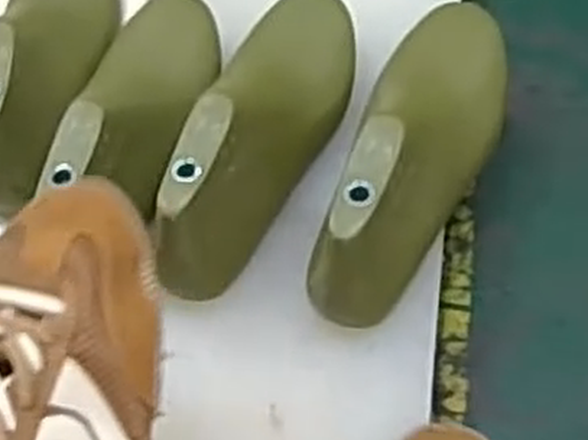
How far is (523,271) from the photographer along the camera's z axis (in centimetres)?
66.9

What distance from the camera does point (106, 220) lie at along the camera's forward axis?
1.475ft

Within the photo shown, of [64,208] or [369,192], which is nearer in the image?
[64,208]

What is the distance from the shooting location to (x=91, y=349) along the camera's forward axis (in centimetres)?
42.6

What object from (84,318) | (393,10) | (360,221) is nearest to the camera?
(84,318)

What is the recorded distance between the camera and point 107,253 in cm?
44.1

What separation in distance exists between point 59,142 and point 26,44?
0.317 feet

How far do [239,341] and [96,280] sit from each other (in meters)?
0.178

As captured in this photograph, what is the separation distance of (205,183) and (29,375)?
193 millimetres

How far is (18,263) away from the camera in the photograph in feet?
1.425

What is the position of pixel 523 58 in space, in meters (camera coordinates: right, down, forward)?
(0.166, -0.118, 0.765)

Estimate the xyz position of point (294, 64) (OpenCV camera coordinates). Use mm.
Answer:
(0, -103, 682)

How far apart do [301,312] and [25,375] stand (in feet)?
0.744

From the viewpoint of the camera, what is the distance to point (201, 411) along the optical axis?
1.883 ft

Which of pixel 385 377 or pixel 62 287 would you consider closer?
pixel 62 287

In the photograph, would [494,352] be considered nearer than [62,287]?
No

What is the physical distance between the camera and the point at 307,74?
0.681m

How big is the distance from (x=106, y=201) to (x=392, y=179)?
179mm

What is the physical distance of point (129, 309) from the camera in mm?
437

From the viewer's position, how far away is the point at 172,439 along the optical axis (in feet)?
1.851

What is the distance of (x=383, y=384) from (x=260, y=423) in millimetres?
71

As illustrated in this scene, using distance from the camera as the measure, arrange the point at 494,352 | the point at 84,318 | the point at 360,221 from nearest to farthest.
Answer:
1. the point at 84,318
2. the point at 360,221
3. the point at 494,352

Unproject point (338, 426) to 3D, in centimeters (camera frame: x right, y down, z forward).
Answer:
(2.4, 11.2, 56.6)
